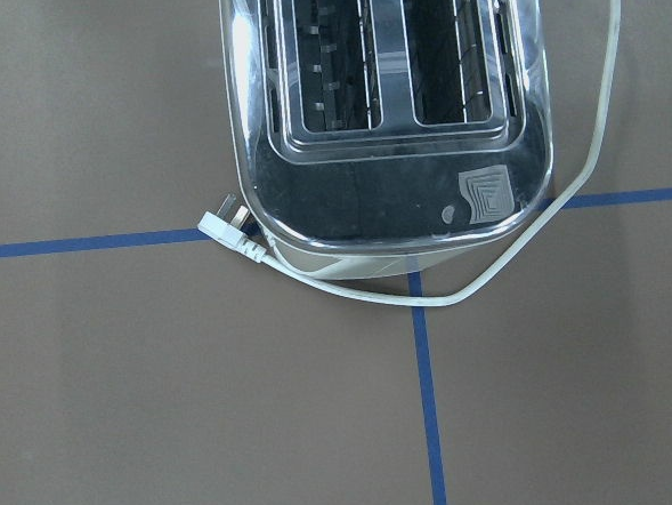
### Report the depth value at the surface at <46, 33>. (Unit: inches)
Roughly 17.4 inches

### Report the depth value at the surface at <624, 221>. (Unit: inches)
Roughly 17.4 inches

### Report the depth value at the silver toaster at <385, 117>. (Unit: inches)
Roughly 9.9 inches

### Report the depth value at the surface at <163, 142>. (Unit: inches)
Roughly 17.1 inches

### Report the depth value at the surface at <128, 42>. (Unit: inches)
Roughly 17.5 inches

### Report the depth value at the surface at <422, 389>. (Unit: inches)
Roughly 16.5 inches

